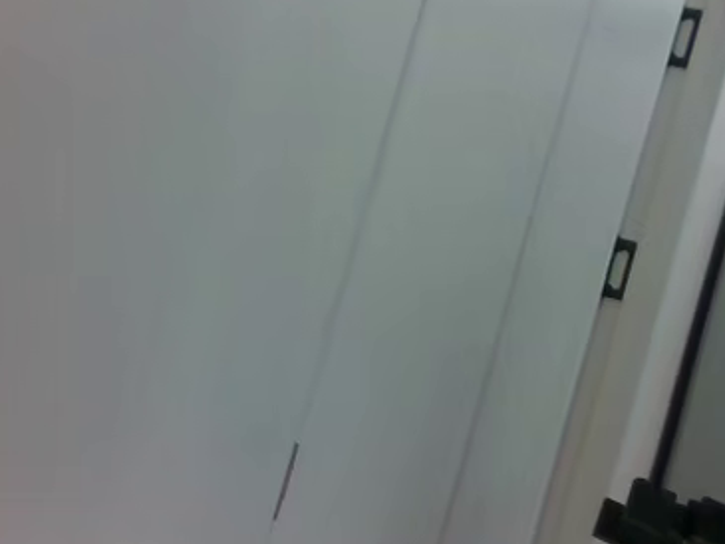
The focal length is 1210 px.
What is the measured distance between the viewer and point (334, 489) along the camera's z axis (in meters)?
0.703

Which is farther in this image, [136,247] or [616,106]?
[616,106]

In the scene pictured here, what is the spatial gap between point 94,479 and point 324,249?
21.0cm

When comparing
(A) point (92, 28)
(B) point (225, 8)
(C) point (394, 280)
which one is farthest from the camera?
(C) point (394, 280)

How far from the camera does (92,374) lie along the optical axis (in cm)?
40.0

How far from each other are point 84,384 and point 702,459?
1932 mm

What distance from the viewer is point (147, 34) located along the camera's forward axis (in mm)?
387

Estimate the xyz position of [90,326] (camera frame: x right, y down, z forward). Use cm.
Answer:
(-8.8, 1.8, 39.1)

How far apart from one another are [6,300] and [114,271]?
0.056 meters

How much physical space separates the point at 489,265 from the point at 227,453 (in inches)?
16.28

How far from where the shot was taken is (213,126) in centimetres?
44.5

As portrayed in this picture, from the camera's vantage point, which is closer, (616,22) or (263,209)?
(263,209)

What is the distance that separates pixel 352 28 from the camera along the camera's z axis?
0.561m

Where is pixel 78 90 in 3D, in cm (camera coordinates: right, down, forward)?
(-8.4, -5.4, 35.8)

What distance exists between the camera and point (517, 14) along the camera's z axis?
822 mm

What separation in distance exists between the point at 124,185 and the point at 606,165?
2.738 ft

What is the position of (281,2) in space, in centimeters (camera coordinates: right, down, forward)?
(-3.2, -10.7, 47.8)

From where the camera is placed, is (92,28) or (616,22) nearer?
(92,28)

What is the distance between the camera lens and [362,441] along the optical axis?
72.9 cm

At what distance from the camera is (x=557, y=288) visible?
3.680 ft

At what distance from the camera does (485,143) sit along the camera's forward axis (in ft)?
2.714

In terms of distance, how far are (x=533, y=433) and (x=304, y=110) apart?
70.4 centimetres

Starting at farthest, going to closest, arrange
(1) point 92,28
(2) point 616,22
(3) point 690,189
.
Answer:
(3) point 690,189, (2) point 616,22, (1) point 92,28
